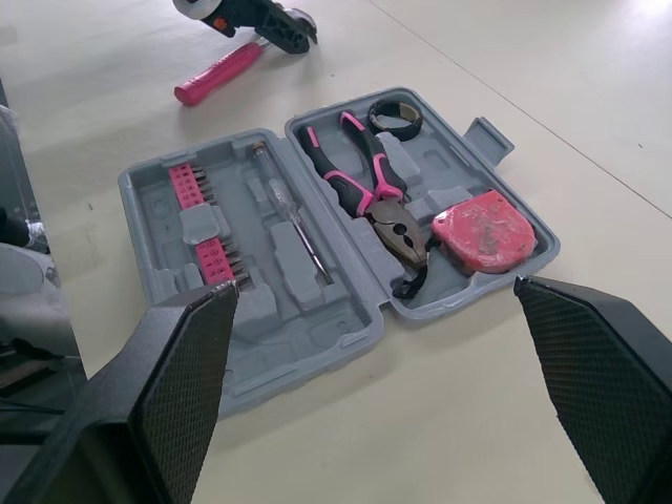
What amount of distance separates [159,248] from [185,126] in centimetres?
14.3

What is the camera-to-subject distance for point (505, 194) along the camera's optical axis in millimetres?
292

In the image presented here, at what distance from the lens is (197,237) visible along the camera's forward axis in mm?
270

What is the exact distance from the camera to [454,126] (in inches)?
14.51

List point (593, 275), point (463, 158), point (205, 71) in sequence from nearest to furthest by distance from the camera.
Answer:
point (593, 275), point (463, 158), point (205, 71)

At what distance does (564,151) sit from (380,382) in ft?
0.852

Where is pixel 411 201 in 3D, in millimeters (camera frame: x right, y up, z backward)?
(51, 40, -298)

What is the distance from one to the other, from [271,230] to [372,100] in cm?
16.0

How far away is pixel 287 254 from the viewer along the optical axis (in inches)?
10.47

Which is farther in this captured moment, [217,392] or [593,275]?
[593,275]

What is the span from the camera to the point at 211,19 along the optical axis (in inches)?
15.36

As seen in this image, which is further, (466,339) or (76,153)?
(76,153)

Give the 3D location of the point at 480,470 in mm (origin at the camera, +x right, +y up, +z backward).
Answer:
(72, -110, -212)

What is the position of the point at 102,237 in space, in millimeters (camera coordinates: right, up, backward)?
(-170, 13, -296)

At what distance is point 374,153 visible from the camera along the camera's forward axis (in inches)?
12.47

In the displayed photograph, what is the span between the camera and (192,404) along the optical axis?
73mm

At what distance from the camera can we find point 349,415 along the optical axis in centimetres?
22.7

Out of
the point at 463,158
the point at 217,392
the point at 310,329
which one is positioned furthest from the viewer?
the point at 463,158

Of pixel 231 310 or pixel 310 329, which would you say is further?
pixel 310 329

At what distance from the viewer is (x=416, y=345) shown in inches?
9.87

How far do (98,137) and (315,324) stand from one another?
26.9cm

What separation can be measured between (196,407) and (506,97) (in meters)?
0.413

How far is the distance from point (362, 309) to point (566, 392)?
163mm
